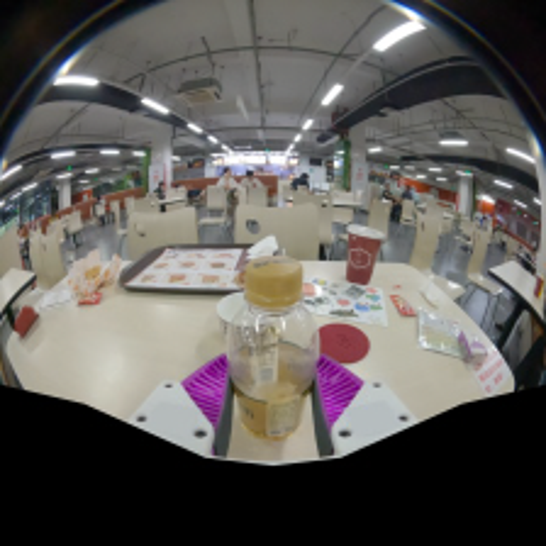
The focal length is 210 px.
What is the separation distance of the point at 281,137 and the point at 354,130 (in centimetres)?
276.9

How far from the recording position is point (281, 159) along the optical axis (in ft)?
22.676

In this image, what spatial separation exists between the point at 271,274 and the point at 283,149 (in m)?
8.173

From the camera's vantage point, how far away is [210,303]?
0.387 m

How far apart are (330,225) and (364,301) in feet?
4.724

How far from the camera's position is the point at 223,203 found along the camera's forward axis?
3687 millimetres

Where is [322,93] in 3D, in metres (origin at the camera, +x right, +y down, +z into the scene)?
(1.197, -4.383, 3.710)

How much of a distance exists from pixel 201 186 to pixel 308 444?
747.3 centimetres

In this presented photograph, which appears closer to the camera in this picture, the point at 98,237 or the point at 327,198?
the point at 327,198

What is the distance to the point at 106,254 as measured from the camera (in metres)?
2.673

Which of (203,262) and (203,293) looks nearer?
(203,293)

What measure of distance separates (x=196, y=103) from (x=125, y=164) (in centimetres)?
459.1

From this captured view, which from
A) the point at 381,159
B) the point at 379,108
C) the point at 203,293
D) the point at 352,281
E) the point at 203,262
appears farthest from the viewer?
the point at 381,159

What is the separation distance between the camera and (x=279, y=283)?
0.089 metres

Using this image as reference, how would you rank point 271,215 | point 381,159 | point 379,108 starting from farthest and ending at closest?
point 381,159 → point 379,108 → point 271,215

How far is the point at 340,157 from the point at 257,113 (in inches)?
118.19

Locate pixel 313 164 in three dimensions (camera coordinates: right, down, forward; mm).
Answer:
(1411, -3898, 6964)

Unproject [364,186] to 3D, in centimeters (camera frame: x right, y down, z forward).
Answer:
(276.7, -262.4, 576.2)

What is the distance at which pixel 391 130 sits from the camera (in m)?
4.741

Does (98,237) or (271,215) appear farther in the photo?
(98,237)

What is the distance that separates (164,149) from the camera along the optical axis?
18.484ft

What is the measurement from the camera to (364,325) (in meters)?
0.332

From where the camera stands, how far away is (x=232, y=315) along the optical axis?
0.866ft
